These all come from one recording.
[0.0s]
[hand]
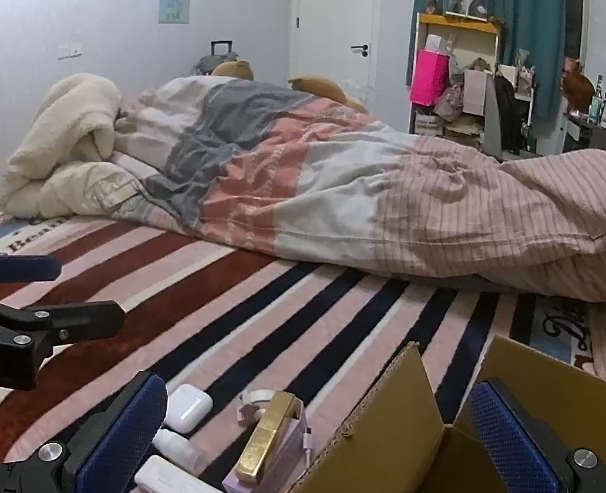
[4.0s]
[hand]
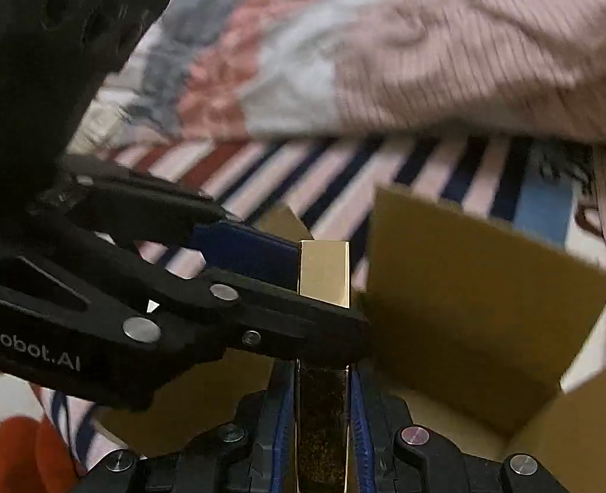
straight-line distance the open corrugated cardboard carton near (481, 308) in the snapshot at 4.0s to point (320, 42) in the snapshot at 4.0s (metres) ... 0.47
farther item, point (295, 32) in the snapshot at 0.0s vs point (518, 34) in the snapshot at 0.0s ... point (295, 32) in the snapshot at 0.0s
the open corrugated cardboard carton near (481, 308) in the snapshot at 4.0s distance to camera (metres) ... 0.17
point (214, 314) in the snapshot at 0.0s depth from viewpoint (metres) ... 0.46
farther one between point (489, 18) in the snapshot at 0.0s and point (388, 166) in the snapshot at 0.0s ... point (489, 18) in the snapshot at 0.0s
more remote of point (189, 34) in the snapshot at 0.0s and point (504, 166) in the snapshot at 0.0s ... point (189, 34) in the snapshot at 0.0s
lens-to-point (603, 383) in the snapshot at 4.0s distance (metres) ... 0.10
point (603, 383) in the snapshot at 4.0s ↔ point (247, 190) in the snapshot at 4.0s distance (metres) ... 0.46
